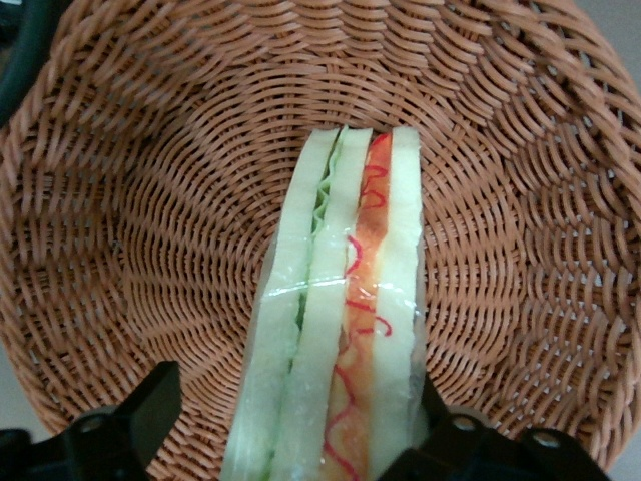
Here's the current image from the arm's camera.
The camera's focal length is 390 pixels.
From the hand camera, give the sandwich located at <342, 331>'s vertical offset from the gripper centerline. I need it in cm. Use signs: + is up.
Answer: 3.3
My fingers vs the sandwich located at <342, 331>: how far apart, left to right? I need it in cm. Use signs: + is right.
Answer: 1.8
